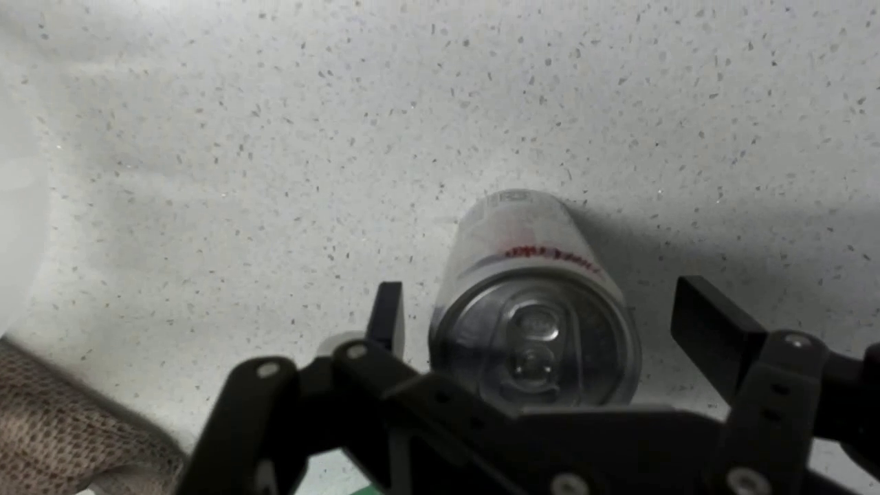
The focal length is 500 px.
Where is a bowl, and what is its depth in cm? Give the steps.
Location: (20, 207)
Edges: (24, 89), (24, 311)
Span in pixels = 311 - 89 = 222 px
Real span: about 11.3 cm
Distance from the camera = focal length * real span / span in pixels = 500 * 11.3 / 222 = 25.5 cm
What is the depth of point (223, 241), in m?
0.24
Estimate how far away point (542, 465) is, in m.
0.07
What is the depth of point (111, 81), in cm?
22.6
